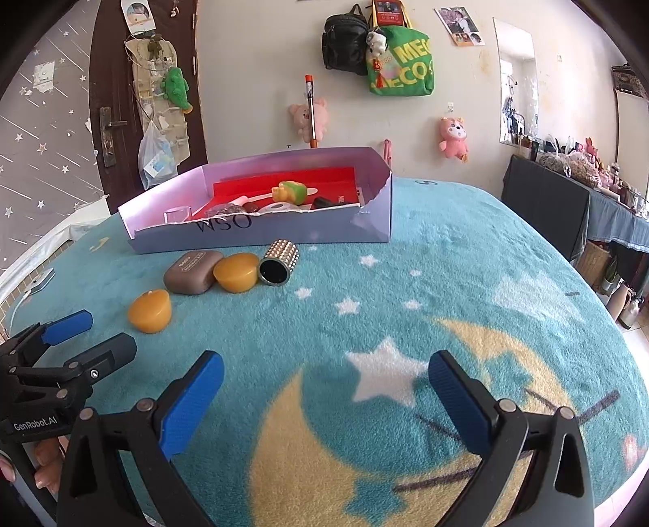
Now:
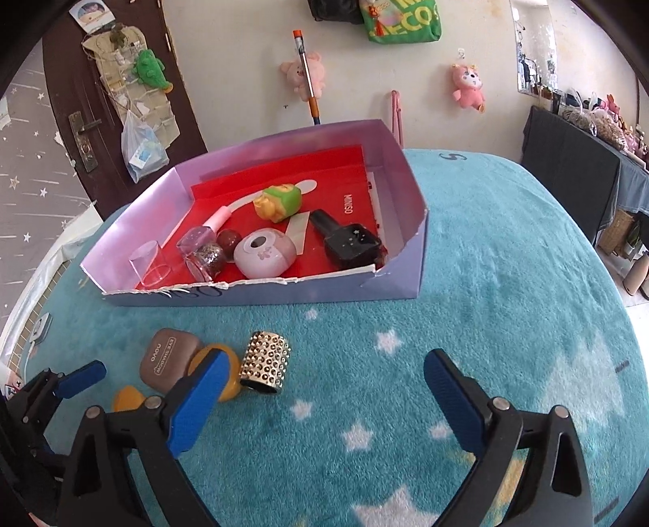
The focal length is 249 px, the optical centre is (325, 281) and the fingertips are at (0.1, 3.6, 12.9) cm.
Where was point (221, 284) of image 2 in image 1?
[253, 213]
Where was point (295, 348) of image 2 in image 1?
[300, 262]
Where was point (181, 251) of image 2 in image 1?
[210, 213]
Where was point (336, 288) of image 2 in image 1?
[333, 224]
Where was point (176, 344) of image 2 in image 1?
[204, 256]
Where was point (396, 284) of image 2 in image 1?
[373, 225]
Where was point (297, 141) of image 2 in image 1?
[303, 161]
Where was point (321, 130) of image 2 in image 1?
[323, 154]
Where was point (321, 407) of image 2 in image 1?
[319, 291]
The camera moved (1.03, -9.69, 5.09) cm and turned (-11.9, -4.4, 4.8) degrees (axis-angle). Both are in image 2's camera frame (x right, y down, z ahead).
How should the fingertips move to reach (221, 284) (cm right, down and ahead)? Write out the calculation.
Same point in image 1: (253, 213)
Lens distortion: small
Without the rotation = (253, 213) rotated by (11.9, 4.4, -4.8) degrees = (261, 161)
Parallax in y = 161 - 284 = -123 px
Pixels from centre = 161 - 281 = -120 px
Depth = (focal length * move down - pixels from centre * move ahead) / parallax = (249 * (-9.69) - (-120) * 5.09) / (-123) = (-2412.81 - (-610.8)) / (-123) = -1802.01 / (-123) = 14.7 cm
Right of the camera ~ -6.5 cm
Down from the camera ~ 0.2 cm
From the fingertips = (right, down, depth) - fingertips = (-6.5, 0.2, 14.7) - (0.1, 3.6, 12.9) = (-6.6, -3.4, 1.8) cm
Would closing now pinch that exact spot? no
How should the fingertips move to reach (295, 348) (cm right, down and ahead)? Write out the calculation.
Same point in image 1: (300, 262)
Lens distortion: small
Without the rotation = (300, 262) rotated by (11.9, 4.4, -4.8) degrees = (315, 210)
Parallax in y = 210 - 348 = -138 px
Pixels from centre = 210 - 281 = -71 px
Depth = (focal length * move down - pixels from centre * move ahead) / parallax = (249 * (-9.69) - (-71) * 5.09) / (-138) = (-2412.81 - (-361.39)) / (-138) = -2051.42 / (-138) = 14.9 cm
Right of the camera = (x - centre x) * depth / focal length = (295 - 325) * 14.9 / 249 = -1.8 cm
Down from the camera = (y - centre y) * depth / focal length = (348 - 281) * 14.9 / 249 = 4.0 cm
From the fingertips = (right, down, depth) - fingertips = (-1.8, 4.0, 14.9) - (0.1, 3.6, 12.9) = (-1.9, 0.4, 2.0) cm
Would closing now pinch that exact spot? no
